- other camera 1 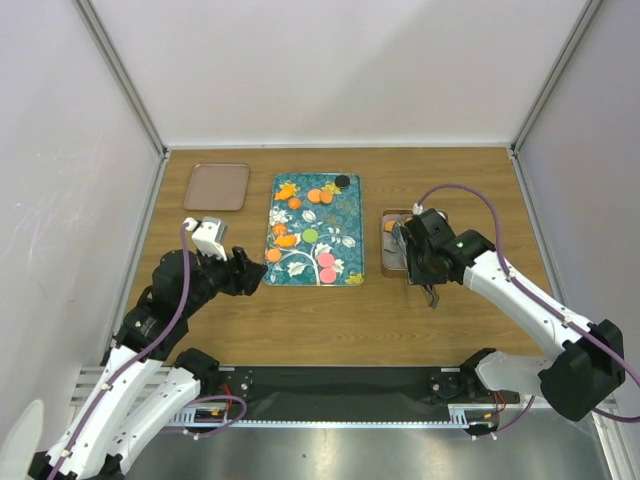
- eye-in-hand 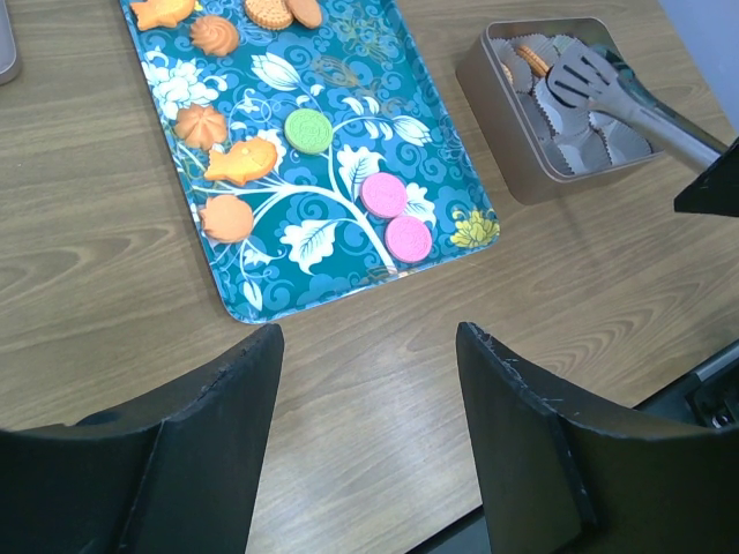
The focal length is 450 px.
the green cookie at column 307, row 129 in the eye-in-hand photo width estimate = 0.04 m.
